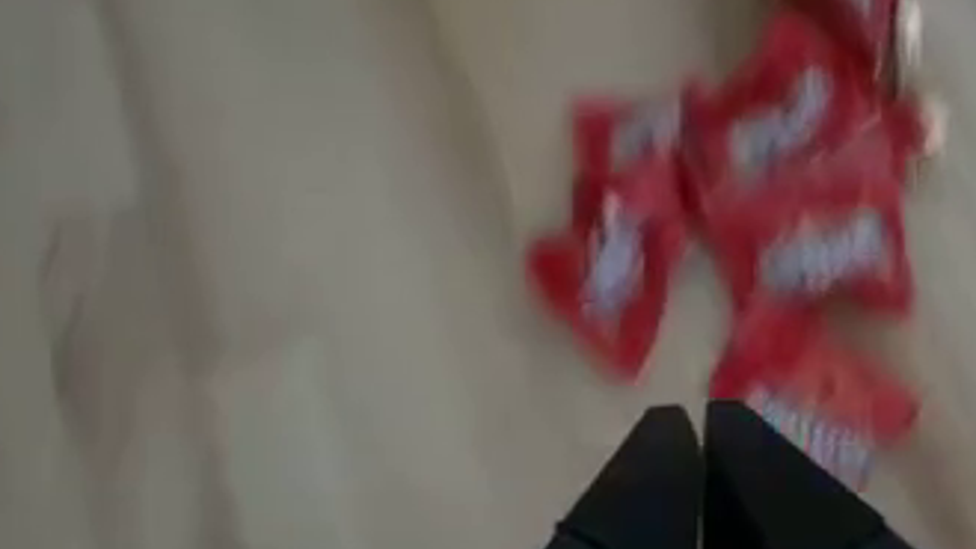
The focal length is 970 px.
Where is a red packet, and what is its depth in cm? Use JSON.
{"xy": [841, 405], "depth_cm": 38.7}
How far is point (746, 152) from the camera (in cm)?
40.1
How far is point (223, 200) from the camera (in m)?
0.390
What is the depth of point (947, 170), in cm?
44.5
